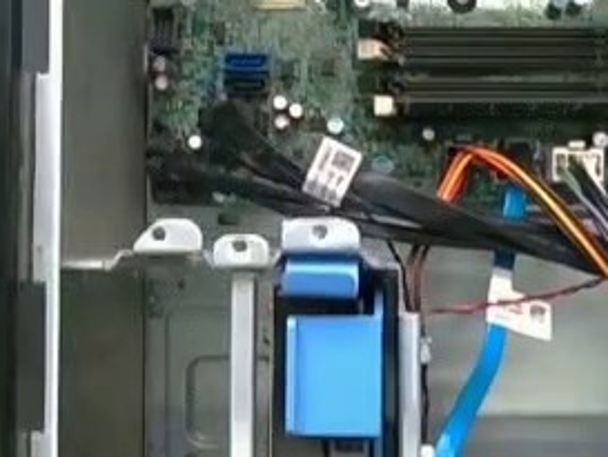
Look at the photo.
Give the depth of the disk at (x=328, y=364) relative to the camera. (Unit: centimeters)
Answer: Estimated at 19.9 centimeters.
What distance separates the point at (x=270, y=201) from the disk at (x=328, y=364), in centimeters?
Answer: Somewhere around 10.2 centimeters.
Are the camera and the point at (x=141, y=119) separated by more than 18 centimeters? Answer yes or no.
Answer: yes
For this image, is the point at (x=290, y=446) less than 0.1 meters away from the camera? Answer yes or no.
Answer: no
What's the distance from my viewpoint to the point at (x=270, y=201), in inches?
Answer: Roughly 11.5 inches.
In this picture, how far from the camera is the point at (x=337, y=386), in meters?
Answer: Roughly 0.199 meters.
